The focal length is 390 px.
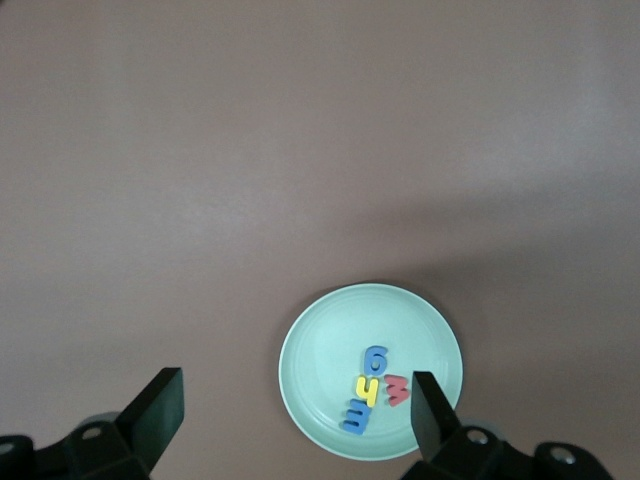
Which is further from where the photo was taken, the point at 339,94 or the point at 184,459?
the point at 184,459

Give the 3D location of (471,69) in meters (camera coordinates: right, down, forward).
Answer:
(0.161, -0.189, 0.417)

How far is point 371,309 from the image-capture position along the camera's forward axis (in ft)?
1.431

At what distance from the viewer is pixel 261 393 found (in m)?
0.451

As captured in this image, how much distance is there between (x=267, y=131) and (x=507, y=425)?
434 millimetres

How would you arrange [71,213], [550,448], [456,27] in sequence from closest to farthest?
[550,448]
[456,27]
[71,213]

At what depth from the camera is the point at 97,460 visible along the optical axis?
0.323 ft

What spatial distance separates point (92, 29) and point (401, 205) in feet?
1.292

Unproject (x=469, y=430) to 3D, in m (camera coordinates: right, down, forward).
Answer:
(0.042, 0.053, 0.110)

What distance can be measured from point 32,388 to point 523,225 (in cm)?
60.2

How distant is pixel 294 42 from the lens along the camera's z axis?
0.420 meters

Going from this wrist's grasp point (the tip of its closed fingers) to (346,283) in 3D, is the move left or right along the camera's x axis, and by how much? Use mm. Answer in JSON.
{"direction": "right", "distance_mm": 37}

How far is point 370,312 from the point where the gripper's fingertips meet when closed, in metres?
0.280

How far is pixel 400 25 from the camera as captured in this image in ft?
1.364

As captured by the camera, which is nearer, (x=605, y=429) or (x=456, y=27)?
(x=456, y=27)

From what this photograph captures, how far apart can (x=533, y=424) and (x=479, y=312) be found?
148 mm

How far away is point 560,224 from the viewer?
0.427 m

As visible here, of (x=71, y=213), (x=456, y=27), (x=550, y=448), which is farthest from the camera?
(x=71, y=213)

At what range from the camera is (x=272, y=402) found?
1.483 ft

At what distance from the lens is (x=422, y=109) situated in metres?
0.422

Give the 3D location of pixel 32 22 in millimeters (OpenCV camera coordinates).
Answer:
(-321, -245, 427)

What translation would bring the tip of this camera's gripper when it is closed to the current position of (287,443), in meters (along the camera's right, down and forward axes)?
(-0.032, 0.173, 0.291)

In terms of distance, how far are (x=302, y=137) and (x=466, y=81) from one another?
18.8 centimetres

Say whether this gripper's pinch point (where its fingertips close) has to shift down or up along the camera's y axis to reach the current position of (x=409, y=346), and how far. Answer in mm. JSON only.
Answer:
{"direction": "down", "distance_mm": 54}

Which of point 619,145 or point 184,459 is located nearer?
point 619,145

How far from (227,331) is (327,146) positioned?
23.9 cm

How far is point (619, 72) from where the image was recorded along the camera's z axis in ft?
1.356
